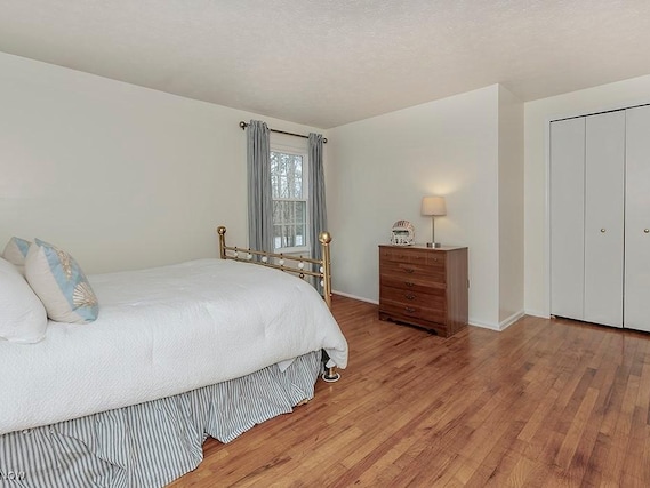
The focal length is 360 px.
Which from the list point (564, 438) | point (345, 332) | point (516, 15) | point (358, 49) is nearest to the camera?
point (564, 438)

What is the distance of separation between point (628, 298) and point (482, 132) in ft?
7.06

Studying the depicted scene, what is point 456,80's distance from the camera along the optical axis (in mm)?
3301

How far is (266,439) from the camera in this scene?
6.11ft

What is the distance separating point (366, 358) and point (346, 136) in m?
3.14

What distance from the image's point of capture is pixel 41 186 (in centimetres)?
289

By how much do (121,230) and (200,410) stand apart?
2.16 m

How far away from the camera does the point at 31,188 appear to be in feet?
9.34

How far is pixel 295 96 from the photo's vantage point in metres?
3.70

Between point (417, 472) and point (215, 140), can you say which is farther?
point (215, 140)

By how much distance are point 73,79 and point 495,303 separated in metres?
4.34

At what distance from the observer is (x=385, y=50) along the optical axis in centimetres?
268

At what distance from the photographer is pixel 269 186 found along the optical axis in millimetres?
4283

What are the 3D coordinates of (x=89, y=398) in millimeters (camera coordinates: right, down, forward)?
(-922, 604, 1403)

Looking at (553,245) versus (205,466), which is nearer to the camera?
(205,466)

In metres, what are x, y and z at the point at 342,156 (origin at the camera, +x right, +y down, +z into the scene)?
(0.24, -1.24, 5.01)

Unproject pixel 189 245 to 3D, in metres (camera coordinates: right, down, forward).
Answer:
(-1.43, 0.01, 3.76)

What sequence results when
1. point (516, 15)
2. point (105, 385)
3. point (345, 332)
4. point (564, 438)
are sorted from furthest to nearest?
point (345, 332) → point (516, 15) → point (564, 438) → point (105, 385)

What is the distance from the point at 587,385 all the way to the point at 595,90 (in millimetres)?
2871

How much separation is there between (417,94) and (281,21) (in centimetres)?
188

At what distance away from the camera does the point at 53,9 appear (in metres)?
2.14

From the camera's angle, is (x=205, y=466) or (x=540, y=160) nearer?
(x=205, y=466)

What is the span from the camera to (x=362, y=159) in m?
4.75
